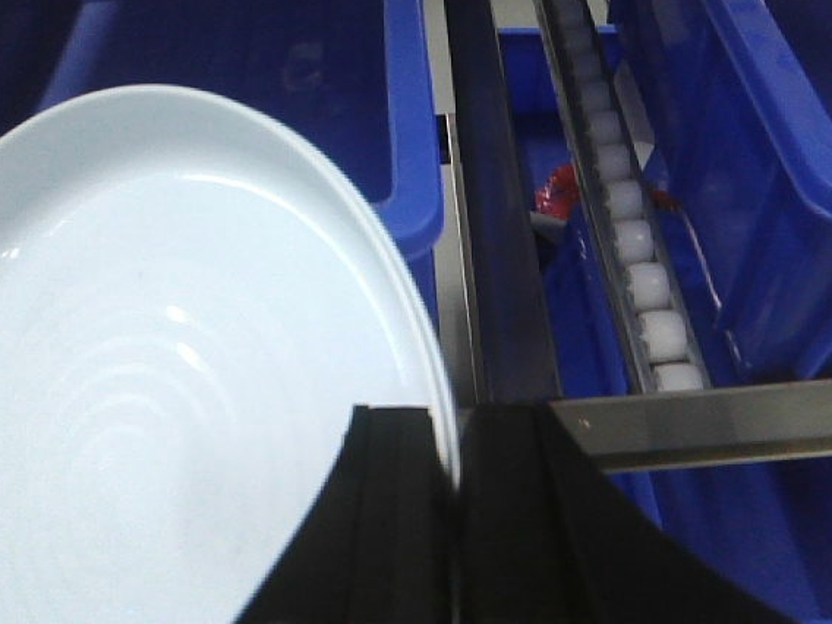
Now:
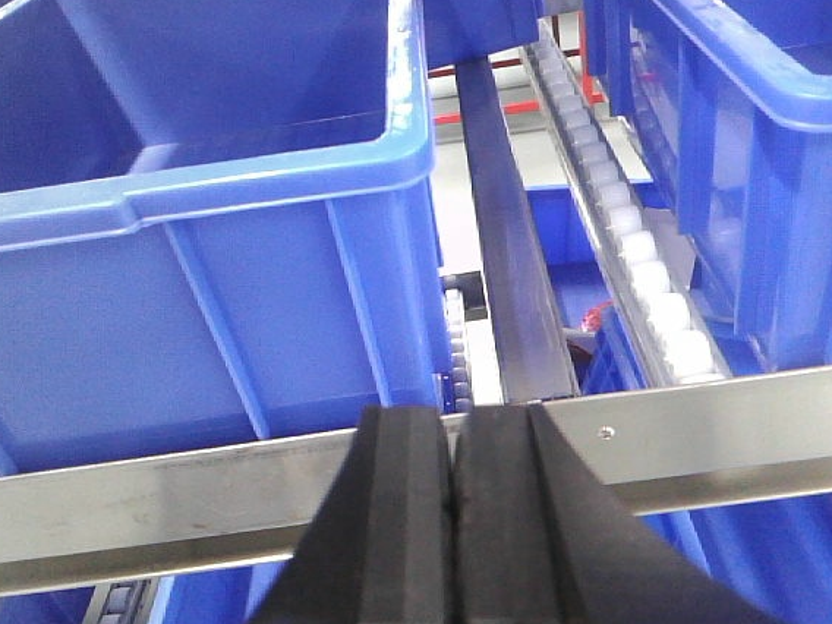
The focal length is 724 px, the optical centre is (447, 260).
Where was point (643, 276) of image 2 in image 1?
[627, 236]
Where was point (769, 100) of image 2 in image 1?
[802, 179]
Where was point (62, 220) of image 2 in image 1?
hidden
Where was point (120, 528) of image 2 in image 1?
hidden
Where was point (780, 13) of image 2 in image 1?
out of view
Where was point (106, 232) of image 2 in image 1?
hidden
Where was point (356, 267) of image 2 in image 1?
hidden
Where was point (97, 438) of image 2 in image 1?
hidden
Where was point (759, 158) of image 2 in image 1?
[773, 198]
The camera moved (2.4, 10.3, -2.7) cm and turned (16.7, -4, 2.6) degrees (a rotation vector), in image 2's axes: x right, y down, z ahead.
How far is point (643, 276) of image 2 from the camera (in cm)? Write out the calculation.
In image 1: (627, 236)
Lens distortion: small
With the camera's turn undone = (627, 236) rotated by (-16.7, 4, -2.6) degrees = (692, 443)
Shift in y = 443 - 276 = 167 px
Pixels from centre = 443 - 260 = 183 px
Depth = (focal length * move down - pixels from centre * move ahead) / shift = (724 * 10.3 - 183 * (-2.7)) / 167 = (7457.2 - (-494.1)) / 167 = 7951.3 / 167 = 47.6 cm
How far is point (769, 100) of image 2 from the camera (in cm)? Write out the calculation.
In image 1: (802, 179)
Lens distortion: small
With the camera's turn undone = (802, 179) rotated by (-16.7, 4, -2.6) degrees = (871, 375)
Shift in y = 375 - 100 = 275 px
Pixels from centre = 375 - 260 = 115 px
Depth = (focal length * move down - pixels from centre * move ahead) / shift = (724 * 10.3 - 115 * (-2.7)) / 275 = (7457.2 - (-310.5)) / 275 = 7767.7 / 275 = 28.2 cm
